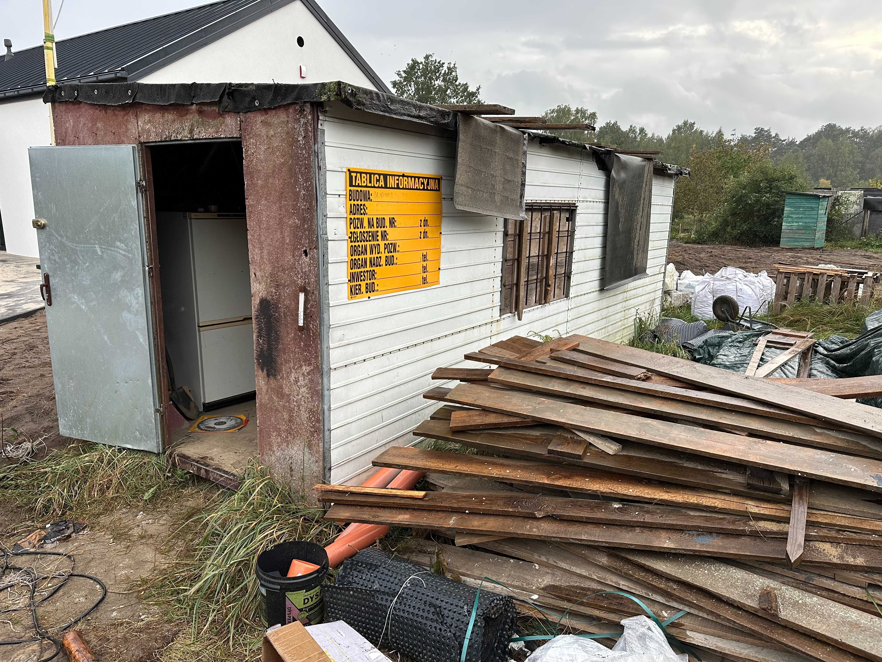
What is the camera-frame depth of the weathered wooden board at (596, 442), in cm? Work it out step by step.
Edges: (573, 429), (619, 451)
Actual span across the line of sight ~ 30.3 cm
Apparent span = sqrt((619 - 573)**2 + (451 - 429)**2) = 51 px
Focal length ~ 590 px
Depth = focal length * actual span / apparent span = 590 * 30.3 / 51 = 350.5 cm
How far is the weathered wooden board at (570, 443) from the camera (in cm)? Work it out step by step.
Edges: (551, 440), (586, 448)
Actual span across the line of sight ~ 21.2 cm
Apparent span = sqrt((586 - 551)**2 + (448 - 440)**2) = 36 px
Depth = focal length * actual span / apparent span = 590 * 21.2 / 36 = 347.4 cm
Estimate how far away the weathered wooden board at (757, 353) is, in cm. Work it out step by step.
Edges: (764, 336), (749, 375)
Actual span across the line of sight ~ 38.8 cm
Apparent span = sqrt((764 - 749)**2 + (375 - 336)**2) = 42 px
Depth = focal length * actual span / apparent span = 590 * 38.8 / 42 = 545.0 cm
